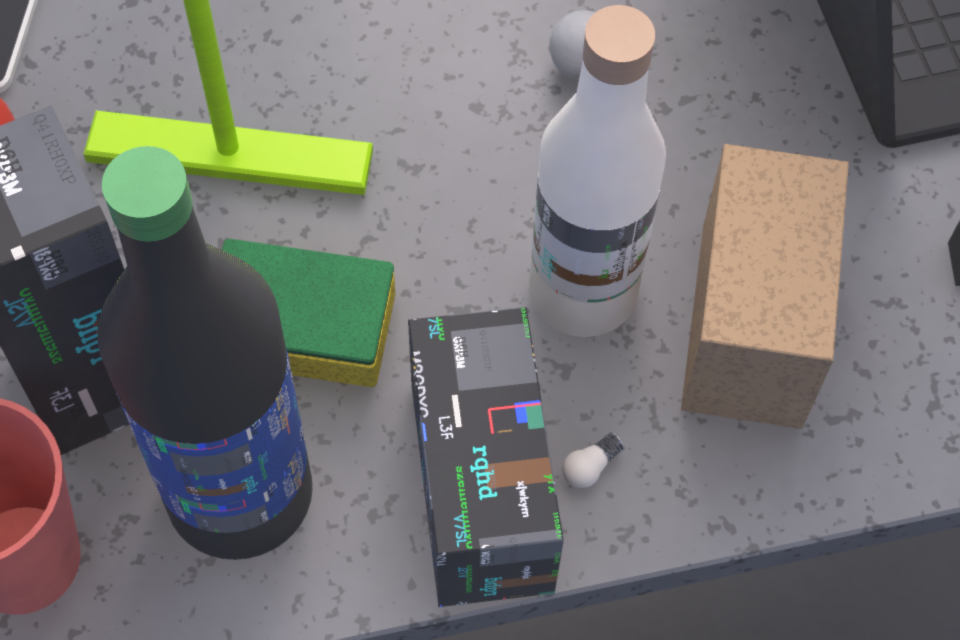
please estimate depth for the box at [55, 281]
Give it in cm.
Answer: Approximately 74.5 cm.
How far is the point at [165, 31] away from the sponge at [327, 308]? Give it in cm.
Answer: Approximately 23.1 cm.
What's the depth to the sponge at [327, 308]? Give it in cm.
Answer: Approximately 88.6 cm.
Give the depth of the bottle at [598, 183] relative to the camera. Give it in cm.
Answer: Approximately 78.7 cm.
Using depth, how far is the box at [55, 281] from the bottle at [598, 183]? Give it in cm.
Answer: Approximately 24.9 cm.
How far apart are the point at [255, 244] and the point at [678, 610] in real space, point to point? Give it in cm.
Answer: Approximately 93.2 cm.
